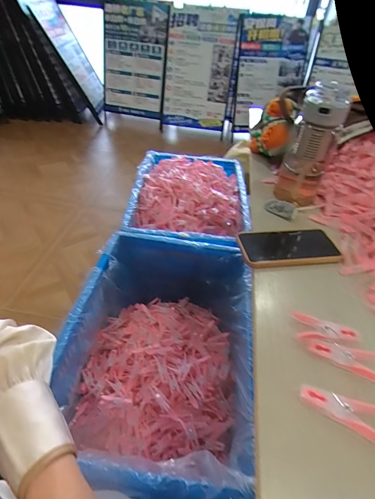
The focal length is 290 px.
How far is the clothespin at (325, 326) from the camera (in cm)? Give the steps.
Endpoints: (293, 317), (358, 338)
True size ≈ 8.3 cm
Size in pixels = √((358 - 293)² + (338 - 317)²) = 68 px
Depth = focal length · true size / size in pixels = 290 · 8.3 / 68 = 35.4 cm
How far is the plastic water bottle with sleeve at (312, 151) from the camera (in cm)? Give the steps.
Endpoints: (333, 82), (292, 203)
True size ≈ 23.2 cm
Size in pixels = √((333 - 292)² + (203 - 82)²) = 128 px
Depth = focal length · true size / size in pixels = 290 · 23.2 / 128 = 52.6 cm
